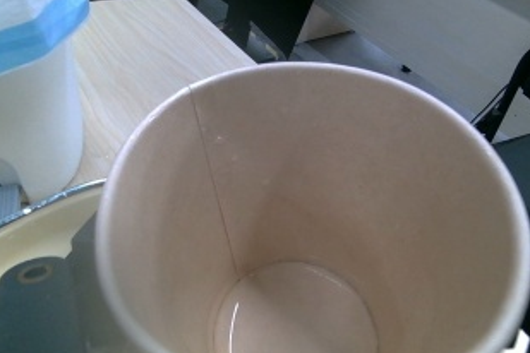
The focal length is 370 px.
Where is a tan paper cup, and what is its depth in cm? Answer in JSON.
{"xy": [316, 247], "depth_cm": 16.5}
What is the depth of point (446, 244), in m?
0.090
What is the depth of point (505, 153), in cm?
89.7
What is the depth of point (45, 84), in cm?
25.1
